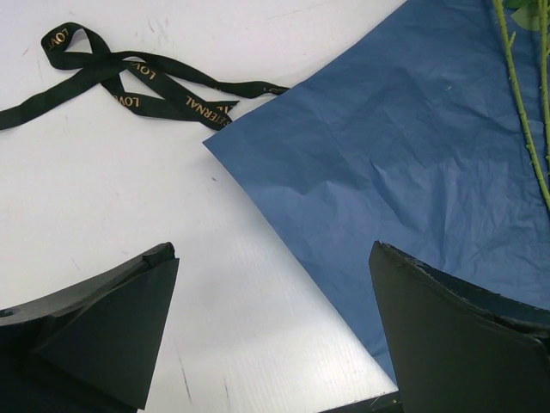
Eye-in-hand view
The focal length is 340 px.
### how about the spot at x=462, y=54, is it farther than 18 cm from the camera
Yes.

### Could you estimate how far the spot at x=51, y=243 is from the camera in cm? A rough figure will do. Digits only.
39

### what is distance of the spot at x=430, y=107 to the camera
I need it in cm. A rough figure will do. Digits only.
38

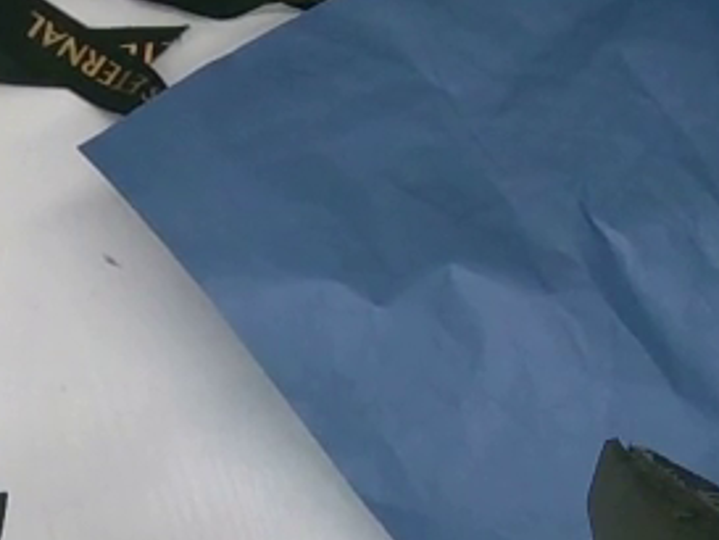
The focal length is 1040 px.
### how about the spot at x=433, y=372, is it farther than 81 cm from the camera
No.

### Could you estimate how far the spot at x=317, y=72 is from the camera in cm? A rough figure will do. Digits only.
36

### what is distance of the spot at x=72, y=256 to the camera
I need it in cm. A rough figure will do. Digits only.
39

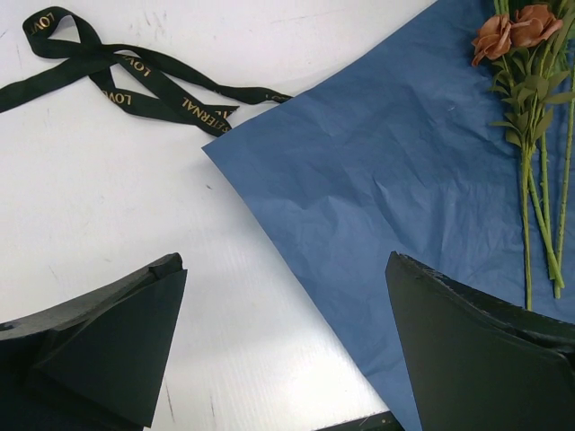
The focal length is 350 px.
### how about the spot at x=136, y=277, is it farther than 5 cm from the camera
Yes.

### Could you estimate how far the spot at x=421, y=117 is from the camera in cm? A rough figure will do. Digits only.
40

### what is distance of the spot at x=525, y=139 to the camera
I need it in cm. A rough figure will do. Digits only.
39

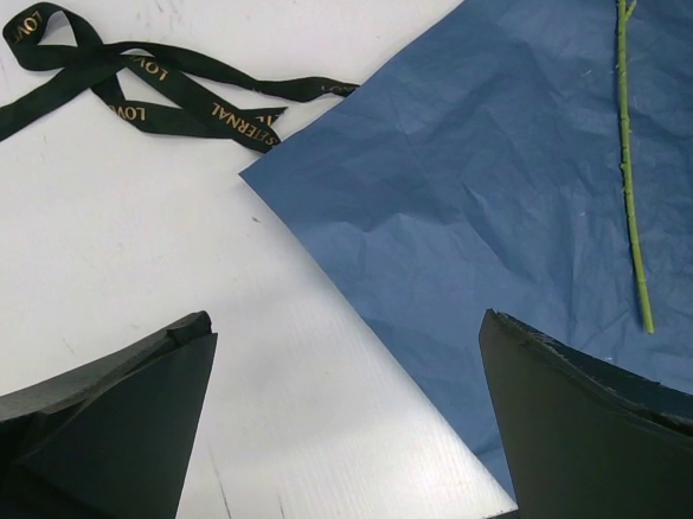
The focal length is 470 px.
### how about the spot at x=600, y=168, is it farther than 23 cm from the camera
Yes.

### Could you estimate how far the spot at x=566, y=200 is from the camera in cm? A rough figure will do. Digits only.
36

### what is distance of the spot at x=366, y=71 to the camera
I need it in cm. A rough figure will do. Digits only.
39

